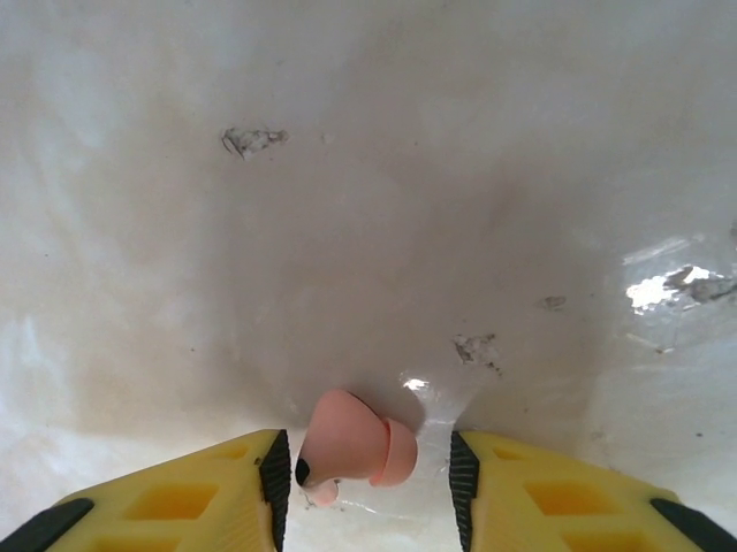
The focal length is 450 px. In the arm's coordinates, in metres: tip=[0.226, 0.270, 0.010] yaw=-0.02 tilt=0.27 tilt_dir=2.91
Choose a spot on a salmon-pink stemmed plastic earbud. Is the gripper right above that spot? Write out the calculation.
Salmon-pink stemmed plastic earbud: pixel (349, 443)
Spot straight below the gripper: (371, 451)
Gap right in the image ≈ -0.002 m
Gap up in the image ≈ 0.007 m
Image right, in the arm's axes = (cos(yaw), sin(yaw)) = (cos(-0.02), sin(-0.02)) = (1.000, -0.020)
Image up, in the arm's axes = (-sin(yaw), cos(yaw)) = (0.020, 1.000)
Move = gap right * image right + gap up * image up = -0.002 * (1.000, -0.020) + 0.007 * (0.020, 1.000) = (-0.002, 0.007) m
New position = tip + move = (0.226, 0.270) + (-0.002, 0.007) = (0.224, 0.277) m
Distance to move = sqrt((-0.002)^2 + 0.007^2) = 0.007 m
Lined up (within 0.02 m)? 0.007 < 0.02, so yes
